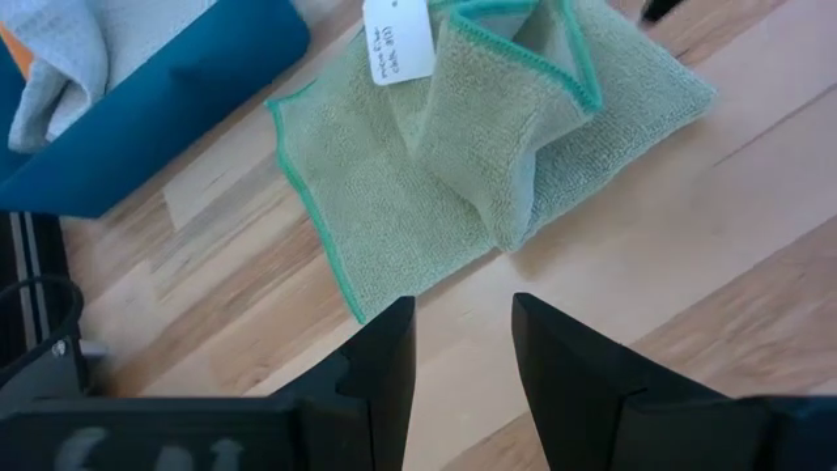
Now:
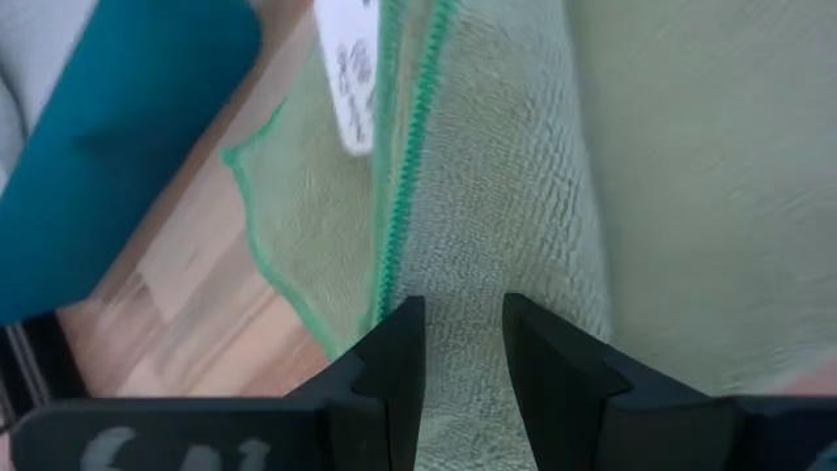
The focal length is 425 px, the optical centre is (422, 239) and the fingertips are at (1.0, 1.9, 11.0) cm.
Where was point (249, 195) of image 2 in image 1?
[281, 128]
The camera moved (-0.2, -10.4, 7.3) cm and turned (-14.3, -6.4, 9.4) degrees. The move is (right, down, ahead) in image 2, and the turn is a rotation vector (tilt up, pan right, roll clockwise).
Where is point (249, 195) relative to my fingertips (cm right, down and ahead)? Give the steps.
Same point in image 1: (281, 128)
Lens distortion: small
Without the rotation = (281, 128) rotated by (14.3, 6.4, -9.4) degrees = (295, 34)
Shift in y = 34 − 195 = -161 px
Pixels from centre = 34 − 239 = -205 px
Depth = (focal length × move down − pixels from centre × move ahead) / shift = (425 × (-10.4) − (-205) × 7.3) / (-161) = (-4420 − (-1496.5)) / (-161) = -2923.5 / (-161) = 18.2 cm
Right of the camera = (x − centre x) × depth / focal length = (249 − 422) × 18.2 / 425 = -7.4 cm
Down from the camera = (y − centre y) × depth / focal length = (195 − 239) × 18.2 / 425 = -1.9 cm
Offset = (right, down, depth) − fingertips = (-7.4, -1.9, 18.2) − (1.0, 1.9, 11.0) = (-8.4, -3.8, 7.2) cm
Between the fingers? no
